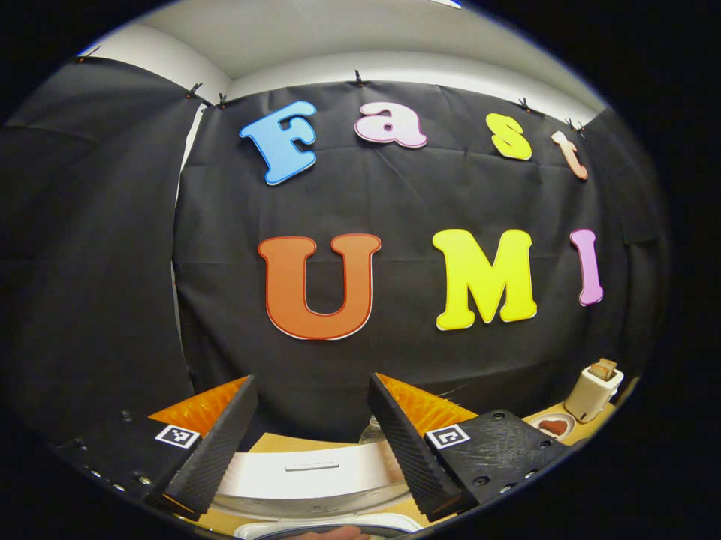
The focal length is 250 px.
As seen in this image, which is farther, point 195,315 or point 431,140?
point 431,140

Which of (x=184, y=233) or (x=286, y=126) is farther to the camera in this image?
(x=286, y=126)

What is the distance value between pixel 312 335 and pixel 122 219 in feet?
1.90

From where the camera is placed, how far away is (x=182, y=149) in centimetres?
50.3

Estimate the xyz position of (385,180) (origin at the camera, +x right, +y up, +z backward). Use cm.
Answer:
(7.4, 26.9, -59.6)

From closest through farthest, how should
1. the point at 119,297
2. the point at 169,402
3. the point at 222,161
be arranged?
the point at 119,297, the point at 169,402, the point at 222,161

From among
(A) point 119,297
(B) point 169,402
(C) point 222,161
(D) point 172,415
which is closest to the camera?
(D) point 172,415

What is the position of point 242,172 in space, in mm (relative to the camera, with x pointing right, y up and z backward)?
(-332, 330, -587)

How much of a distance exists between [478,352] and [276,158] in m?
0.83

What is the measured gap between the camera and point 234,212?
56.8 cm

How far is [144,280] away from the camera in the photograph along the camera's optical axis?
0.40 meters

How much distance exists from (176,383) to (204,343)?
0.17m

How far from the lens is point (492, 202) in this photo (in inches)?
23.08

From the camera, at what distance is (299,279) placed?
1.828 ft

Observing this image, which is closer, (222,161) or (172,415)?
(172,415)

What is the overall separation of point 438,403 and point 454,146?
2.434ft

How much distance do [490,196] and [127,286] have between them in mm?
983

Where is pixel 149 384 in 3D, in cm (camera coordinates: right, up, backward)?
(-50.6, -33.1, -35.1)

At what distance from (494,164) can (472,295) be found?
45.1cm

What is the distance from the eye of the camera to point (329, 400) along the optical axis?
51.4cm

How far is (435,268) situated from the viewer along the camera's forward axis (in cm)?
57.7

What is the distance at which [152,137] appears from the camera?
1.241ft

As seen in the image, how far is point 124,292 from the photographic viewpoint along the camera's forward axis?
13.52 inches
